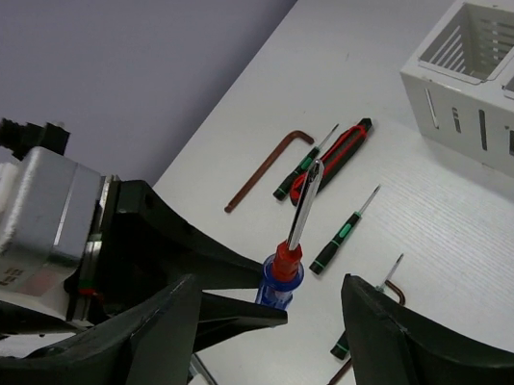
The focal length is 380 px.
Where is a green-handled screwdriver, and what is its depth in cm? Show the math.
Pixel: (321, 262)
Opposite edges: (313, 272), (380, 186)
Size in the image = √((380 - 313)² + (272 - 186)²) = 109 px
Physical size ≈ 14.4 cm
Depth = focal length × physical size / size in the image = 380 × 14.4 / 109 = 50.2 cm
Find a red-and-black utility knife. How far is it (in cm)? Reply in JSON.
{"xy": [346, 146], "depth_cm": 53.6}
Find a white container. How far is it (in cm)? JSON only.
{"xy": [491, 81], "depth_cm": 34.5}
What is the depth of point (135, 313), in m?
0.101
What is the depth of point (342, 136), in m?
0.544
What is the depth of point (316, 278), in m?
0.505
